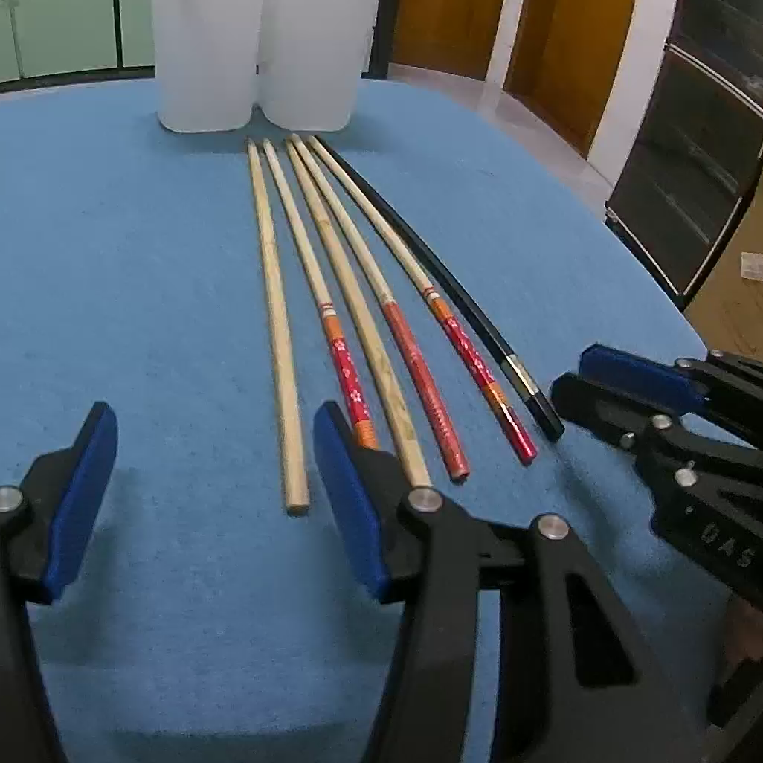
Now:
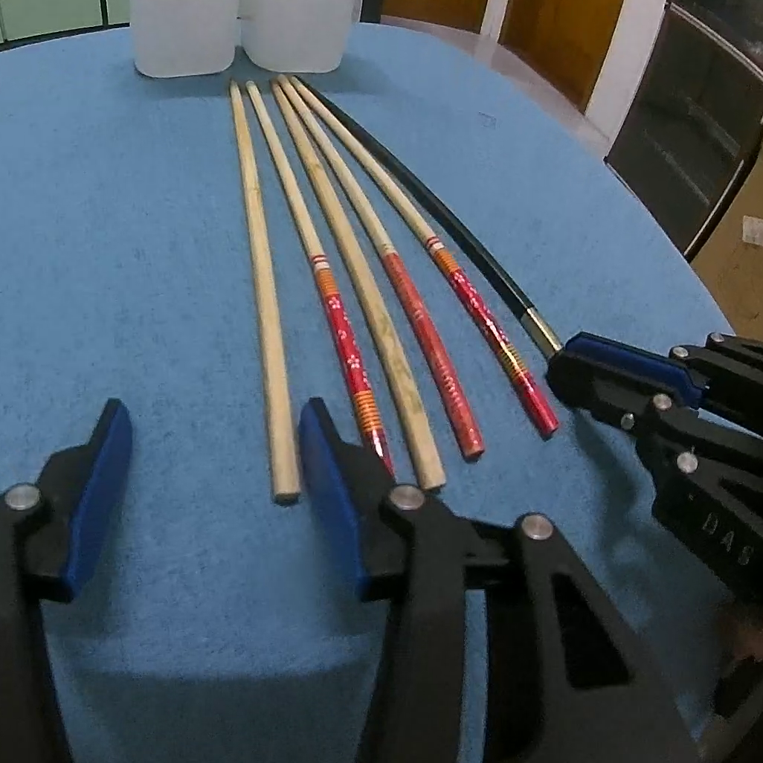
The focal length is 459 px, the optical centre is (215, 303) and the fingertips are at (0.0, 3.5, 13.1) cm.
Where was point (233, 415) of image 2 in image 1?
[249, 440]
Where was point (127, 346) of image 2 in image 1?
[154, 378]
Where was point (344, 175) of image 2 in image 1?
[350, 230]
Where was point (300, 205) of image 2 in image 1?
[310, 258]
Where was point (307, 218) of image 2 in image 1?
[317, 270]
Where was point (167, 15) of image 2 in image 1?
[191, 75]
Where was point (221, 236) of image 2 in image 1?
[239, 285]
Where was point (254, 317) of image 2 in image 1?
[269, 356]
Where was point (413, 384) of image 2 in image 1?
[407, 415]
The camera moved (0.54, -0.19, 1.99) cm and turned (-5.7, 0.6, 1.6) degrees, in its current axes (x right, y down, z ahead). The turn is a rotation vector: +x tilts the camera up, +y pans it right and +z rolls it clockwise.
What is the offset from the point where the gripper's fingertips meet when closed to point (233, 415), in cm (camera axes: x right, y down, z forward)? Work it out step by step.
In image 1: (249, 440)
Lens distortion: too large to triangulate
Depth by eye: about 12.5 cm
Right of the camera = (x - centre x) * depth / focal length = (233 - 215) * 12.5 / 459 = 0.5 cm
Down from the camera = (y - centre y) * depth / focal length = (415 - 303) * 12.5 / 459 = 3.1 cm
Offset = (right, down, depth) - fingertips = (0.5, 3.1, 12.5) - (0.0, 3.5, 13.1) = (0.5, -0.4, -0.6) cm
If I closed now, would that point be between the fingertips? yes
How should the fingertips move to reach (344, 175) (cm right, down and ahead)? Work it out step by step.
In image 1: (350, 230)
Lens distortion: small
Corrected for the turn = (350, 230) rotated by (5.7, -0.6, -1.6) degrees = (345, 179)
Shift in y = 179 - 175 = 4 px, too small to triangulate
Depth by eye: about 18.9 cm
Right of the camera: about 5.6 cm
Down from the camera: about -5.6 cm
Offset = (right, down, depth) - fingertips = (5.6, -5.6, 18.9) - (0.0, 3.5, 13.1) = (5.6, -9.1, 5.8) cm
If I closed now, would that point be between the fingertips? no
